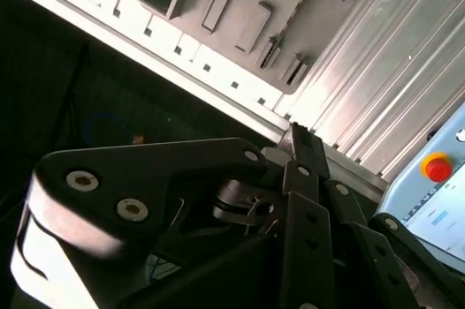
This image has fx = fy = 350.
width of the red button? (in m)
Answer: 0.031 metres
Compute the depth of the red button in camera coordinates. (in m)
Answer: 0.427 metres
